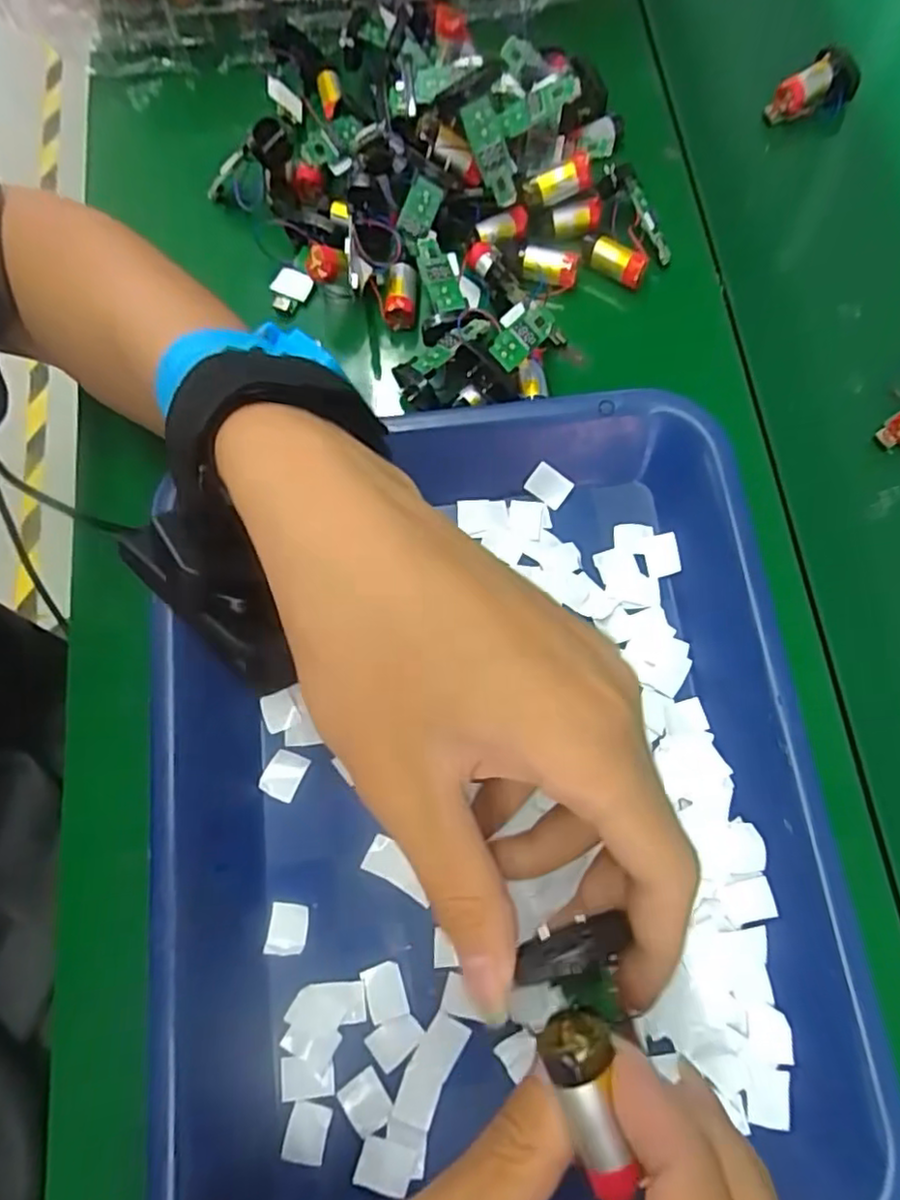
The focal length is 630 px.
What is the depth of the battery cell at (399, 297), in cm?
32.7
